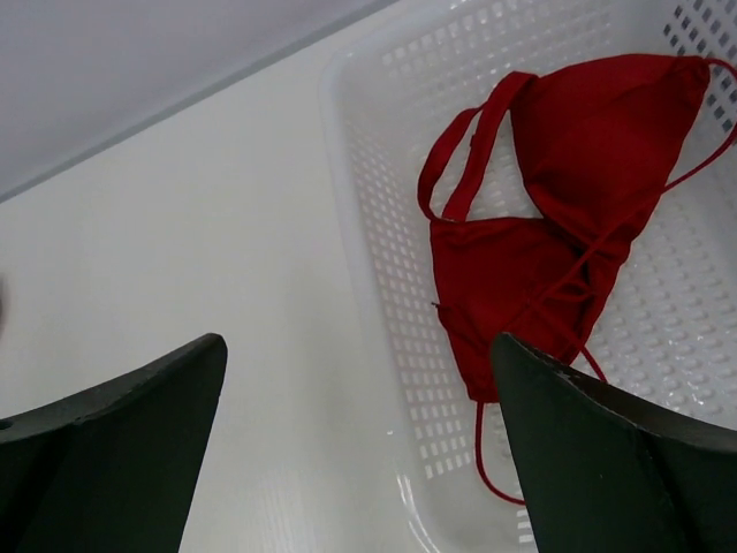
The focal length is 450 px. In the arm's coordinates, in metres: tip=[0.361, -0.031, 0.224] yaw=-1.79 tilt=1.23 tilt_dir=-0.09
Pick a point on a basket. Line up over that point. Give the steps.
Basket: pixel (663, 339)
Where the gripper would land: (452, 391)
Gap right in the picture ≈ 0.139 m
Gap up in the picture ≈ 0.031 m
Picture right, in the arm's axes = (cos(yaw), sin(yaw)) = (cos(-1.79), sin(-1.79)) = (-0.217, -0.976)
Picture up, in the arm's axes = (-sin(yaw), cos(yaw)) = (0.976, -0.217)
Move = gap right × picture right + gap up × picture up = 0.139 × (-0.217, -0.976) + 0.031 × (0.976, -0.217) = (0.000, -0.142) m
Target = tip + move = (0.361, -0.031) + (0.000, -0.142) = (0.361, -0.173) m
Distance to move = √(0.000² + (-0.142)²) = 0.142 m
Lined up before moving (within 0.02 m)? 0.142 ≥ 0.02, so no
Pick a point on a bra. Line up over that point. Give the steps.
Bra: pixel (602, 126)
Where the gripper would land: (452, 391)
Gap right in the picture ≈ 0.117 m
Gap up in the picture ≈ 0.165 m
Picture right, in the arm's axes = (cos(yaw), sin(yaw)) = (cos(-1.79), sin(-1.79)) = (-0.217, -0.976)
Picture up, in the arm's axes = (-sin(yaw), cos(yaw)) = (0.976, -0.217)
Move = gap right × picture right + gap up × picture up = 0.117 × (-0.217, -0.976) + 0.165 × (0.976, -0.217) = (0.136, -0.150) m
Target = tip + move = (0.361, -0.031) + (0.136, -0.150) = (0.497, -0.181) m
Distance to move = √(0.136² + (-0.150)²) = 0.202 m
Lined up before moving (within 0.02 m)? 0.202 ≥ 0.02, so no
